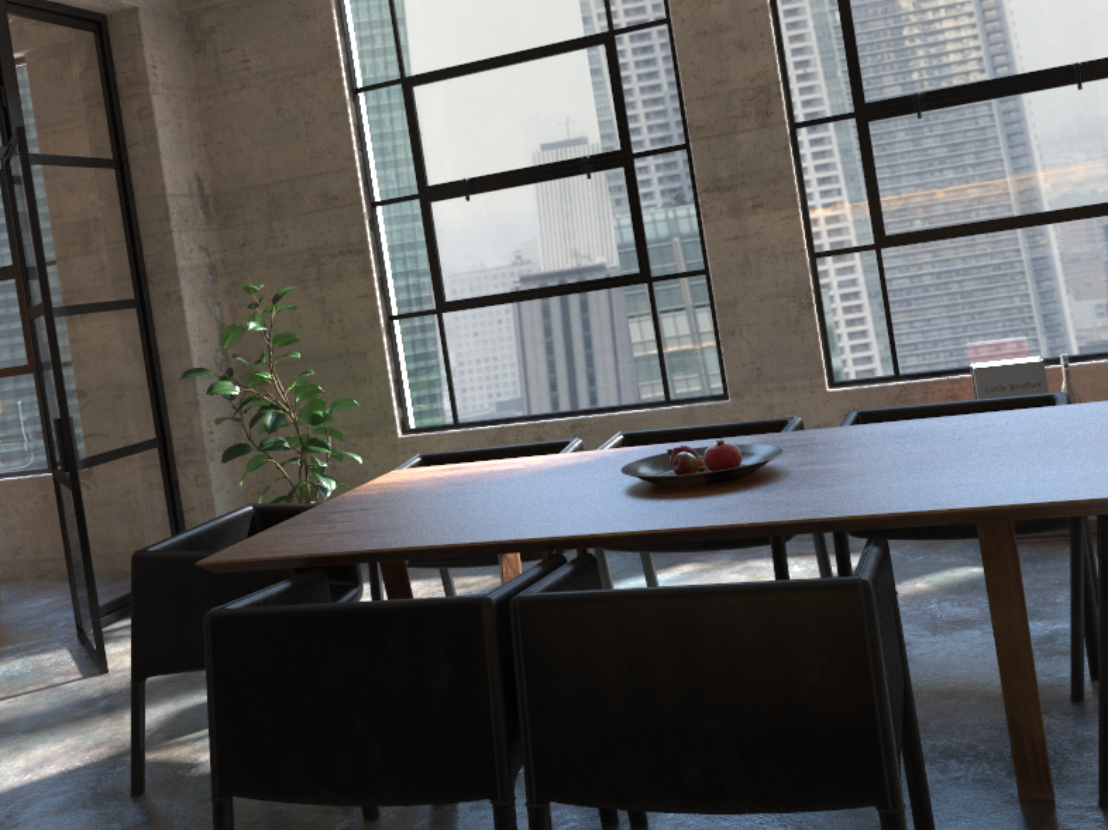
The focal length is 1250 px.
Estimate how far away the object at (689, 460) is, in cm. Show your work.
Endpoints: (669, 463), (705, 463)
Actual size ≈ 9.9 cm
Size in pixels = 705 − 669 = 36 px
Distance = focal length × actual size ÷ size in pixels = 1250 × 9.9 ÷ 36 = 343.8 cm
